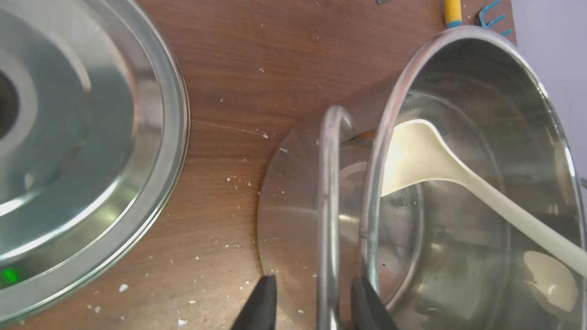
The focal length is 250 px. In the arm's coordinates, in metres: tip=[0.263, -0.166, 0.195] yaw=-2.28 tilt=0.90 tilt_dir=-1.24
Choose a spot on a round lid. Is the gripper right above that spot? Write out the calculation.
Round lid: pixel (68, 127)
Going straight down, the gripper lands at: (311, 272)
Error right in the image ≈ -0.113 m
Error up in the image ≈ 0.077 m
Image right, in the arm's axes = (cos(yaw), sin(yaw)) = (cos(-2.28), sin(-2.28)) = (-0.651, -0.759)
Image up, in the arm's axes = (-sin(yaw), cos(yaw)) = (0.759, -0.651)
Move = error right × image right + error up × image up = -0.113 × (-0.651, -0.759) + 0.077 × (0.759, -0.651) = (0.132, 0.036) m
Goal = tip + move = (0.263, -0.166) + (0.132, 0.036) = (0.395, -0.130) m
Distance to move = √(0.132² + 0.036²) = 0.137 m
Lined up (within 0.02 m)? 0.137 ≥ 0.02, so no
